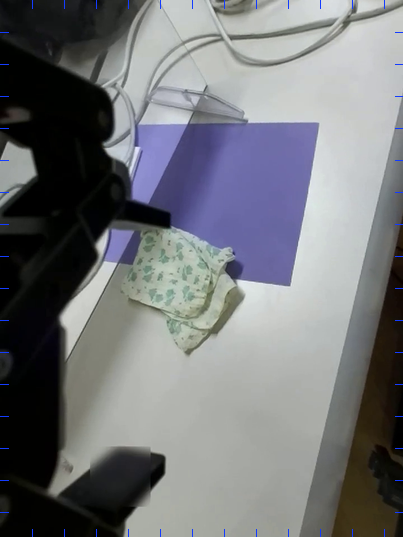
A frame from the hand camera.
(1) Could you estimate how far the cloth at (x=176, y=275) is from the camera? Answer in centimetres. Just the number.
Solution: 61
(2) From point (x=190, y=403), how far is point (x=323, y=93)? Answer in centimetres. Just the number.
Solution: 51
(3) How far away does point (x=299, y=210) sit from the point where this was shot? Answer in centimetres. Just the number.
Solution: 60
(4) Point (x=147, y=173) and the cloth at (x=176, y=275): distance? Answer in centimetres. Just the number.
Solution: 21
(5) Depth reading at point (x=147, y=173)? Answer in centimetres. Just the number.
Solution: 71
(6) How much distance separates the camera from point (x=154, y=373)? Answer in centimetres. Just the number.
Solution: 62
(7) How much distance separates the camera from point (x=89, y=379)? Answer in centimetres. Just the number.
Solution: 65
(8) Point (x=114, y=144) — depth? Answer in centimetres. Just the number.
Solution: 75
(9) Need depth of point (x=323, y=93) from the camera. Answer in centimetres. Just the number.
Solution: 64
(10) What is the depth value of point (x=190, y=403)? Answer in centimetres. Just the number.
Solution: 59
